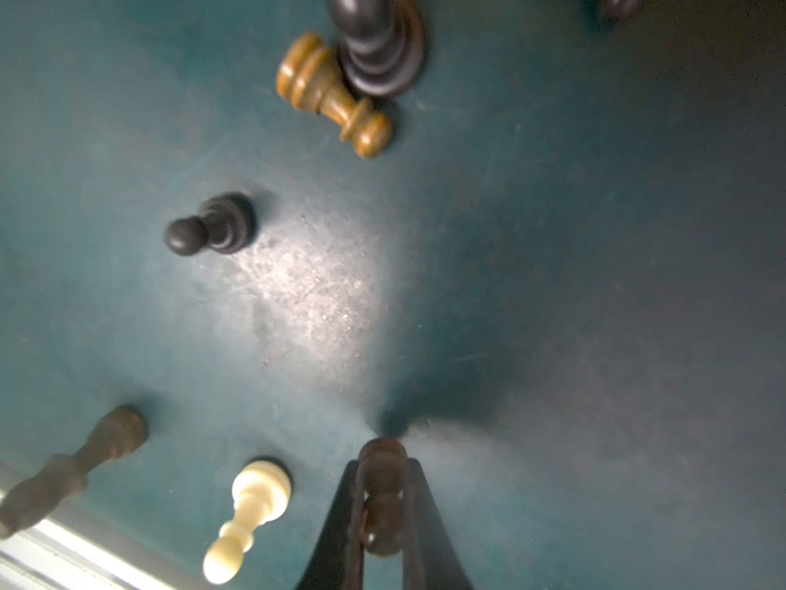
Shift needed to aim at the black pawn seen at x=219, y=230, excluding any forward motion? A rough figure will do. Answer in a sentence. To point right at the black pawn seen at x=219, y=230, I need to shift 4 centimeters left and 6 centimeters up.
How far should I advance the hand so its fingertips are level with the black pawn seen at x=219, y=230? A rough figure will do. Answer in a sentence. Looking down the gripper's axis, the fingertips are behind the black pawn seen at x=219, y=230 by 3 centimeters.
